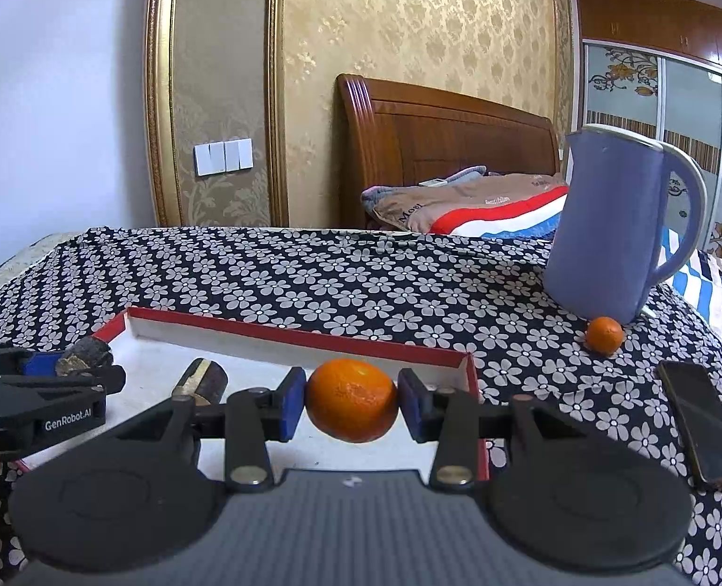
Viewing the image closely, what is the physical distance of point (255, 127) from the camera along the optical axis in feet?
3.065

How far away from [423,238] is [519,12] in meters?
2.141

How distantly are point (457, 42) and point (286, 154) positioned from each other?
42.01 inches

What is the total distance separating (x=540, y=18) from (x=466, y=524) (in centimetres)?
284.2

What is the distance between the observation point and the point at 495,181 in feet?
4.541

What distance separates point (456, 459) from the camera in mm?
63

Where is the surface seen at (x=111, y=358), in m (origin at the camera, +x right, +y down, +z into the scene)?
(-0.173, 0.046, 0.195)

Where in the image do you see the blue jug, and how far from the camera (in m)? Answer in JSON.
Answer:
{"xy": [610, 223], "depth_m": 0.327}

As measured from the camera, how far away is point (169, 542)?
36 mm

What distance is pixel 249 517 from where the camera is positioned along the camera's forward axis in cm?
4.5

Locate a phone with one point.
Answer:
(699, 424)

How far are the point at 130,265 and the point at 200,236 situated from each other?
0.463ft

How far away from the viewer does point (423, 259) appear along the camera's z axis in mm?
488

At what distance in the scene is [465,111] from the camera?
1.431 m

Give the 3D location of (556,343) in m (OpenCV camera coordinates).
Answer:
(0.206, 0.053, 0.325)

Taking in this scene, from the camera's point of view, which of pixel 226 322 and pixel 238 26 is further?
pixel 238 26

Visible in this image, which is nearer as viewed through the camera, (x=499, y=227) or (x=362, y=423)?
(x=362, y=423)

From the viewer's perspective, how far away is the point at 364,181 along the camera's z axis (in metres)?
1.133

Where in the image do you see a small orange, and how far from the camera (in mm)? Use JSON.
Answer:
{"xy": [604, 335], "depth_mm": 298}

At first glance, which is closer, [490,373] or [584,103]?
[490,373]
